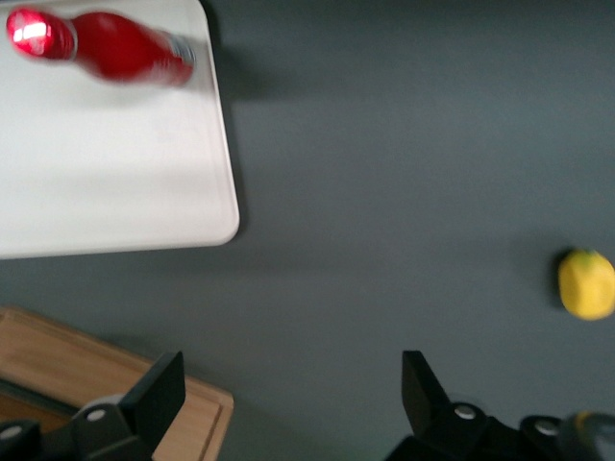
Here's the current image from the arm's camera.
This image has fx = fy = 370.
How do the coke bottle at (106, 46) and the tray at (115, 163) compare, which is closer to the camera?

the coke bottle

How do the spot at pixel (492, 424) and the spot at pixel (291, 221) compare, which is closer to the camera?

the spot at pixel (492, 424)

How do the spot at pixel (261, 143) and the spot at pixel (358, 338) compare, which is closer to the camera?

the spot at pixel (261, 143)

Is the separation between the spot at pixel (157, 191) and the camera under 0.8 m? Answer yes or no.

yes

